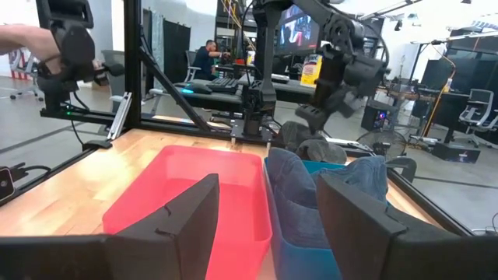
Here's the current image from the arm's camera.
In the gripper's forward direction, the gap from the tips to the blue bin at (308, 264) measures 11 cm.
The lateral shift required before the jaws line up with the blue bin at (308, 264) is 6 cm right.
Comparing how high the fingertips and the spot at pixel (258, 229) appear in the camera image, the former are higher.
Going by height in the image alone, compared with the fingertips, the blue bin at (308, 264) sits lower.
